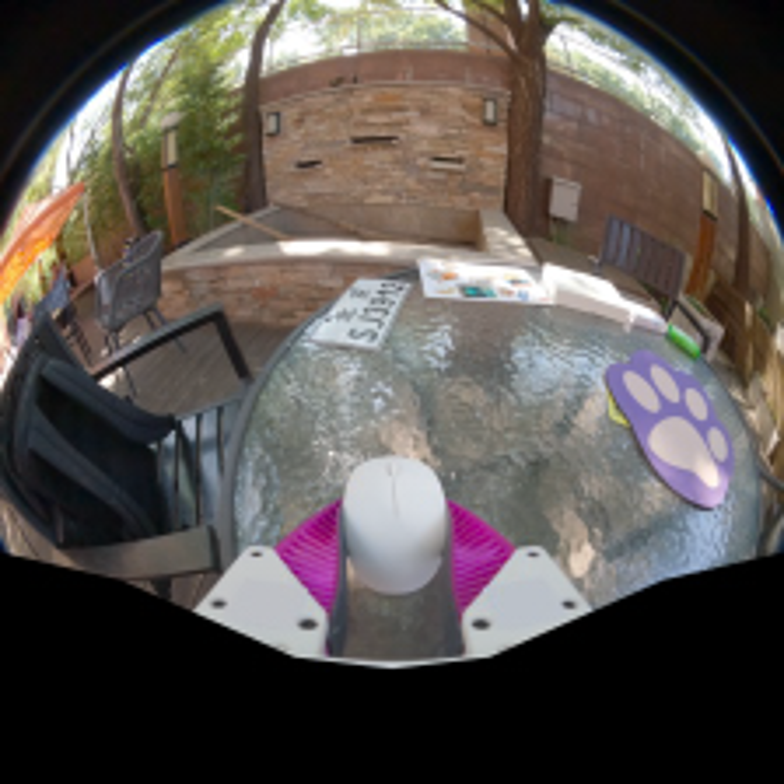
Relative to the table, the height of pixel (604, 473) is 0 millimetres.
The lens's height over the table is 200 millimetres.
